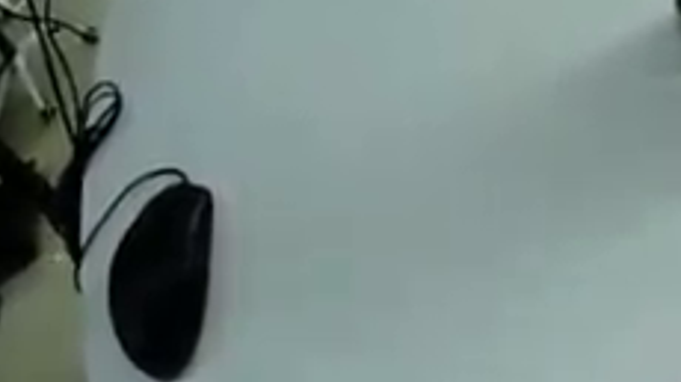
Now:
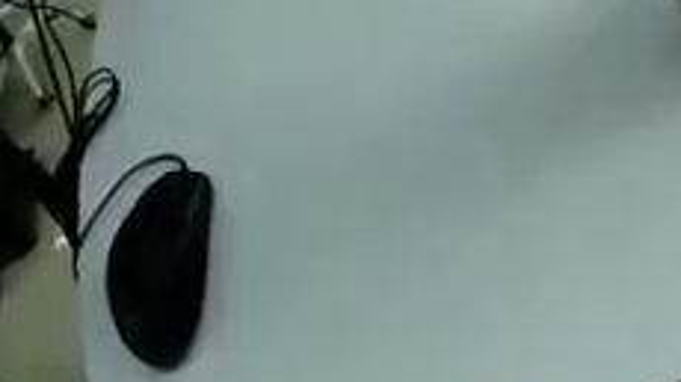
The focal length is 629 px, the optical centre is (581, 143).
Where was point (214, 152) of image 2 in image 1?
[216, 166]
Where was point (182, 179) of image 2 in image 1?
[183, 192]
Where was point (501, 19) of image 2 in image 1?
[503, 33]
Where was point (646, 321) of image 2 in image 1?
[648, 331]
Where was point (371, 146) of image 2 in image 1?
[374, 159]
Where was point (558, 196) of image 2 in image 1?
[559, 209]
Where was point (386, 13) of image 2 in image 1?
[388, 27]
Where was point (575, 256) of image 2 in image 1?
[577, 267]
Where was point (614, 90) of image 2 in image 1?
[615, 103]
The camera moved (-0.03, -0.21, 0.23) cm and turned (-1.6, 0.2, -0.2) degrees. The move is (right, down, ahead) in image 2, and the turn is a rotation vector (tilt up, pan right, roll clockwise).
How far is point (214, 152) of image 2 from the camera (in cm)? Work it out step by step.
In image 1: (216, 166)
Lens distortion: too large to triangulate
Depth ≈ 33.9 cm
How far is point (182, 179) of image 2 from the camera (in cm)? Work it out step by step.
In image 1: (183, 192)
Lens distortion: too large to triangulate
Depth ≈ 30.8 cm
